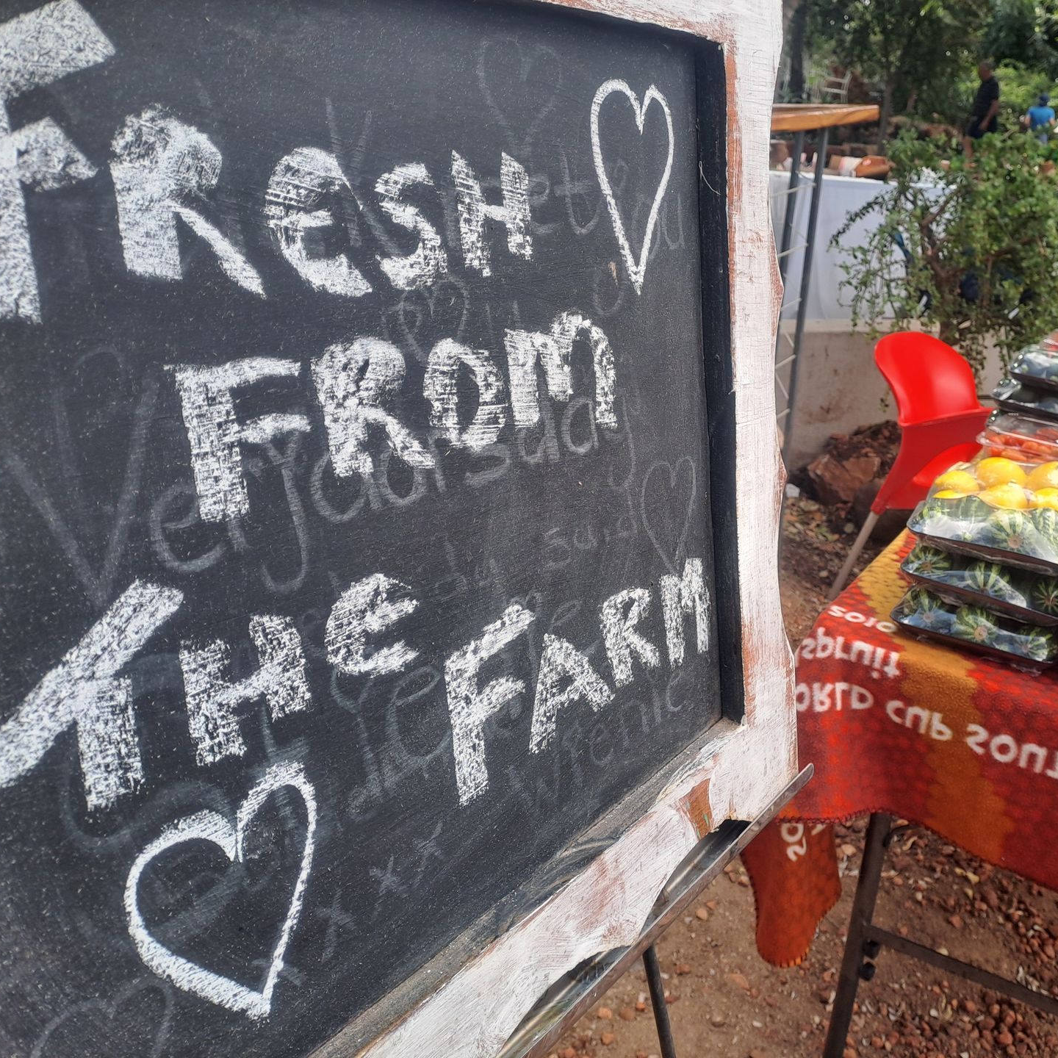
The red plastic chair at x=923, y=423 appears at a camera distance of 228.0 centimetres.
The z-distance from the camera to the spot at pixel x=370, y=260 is 64.4 centimetres.
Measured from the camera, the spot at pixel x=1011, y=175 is 291.3 centimetres away.
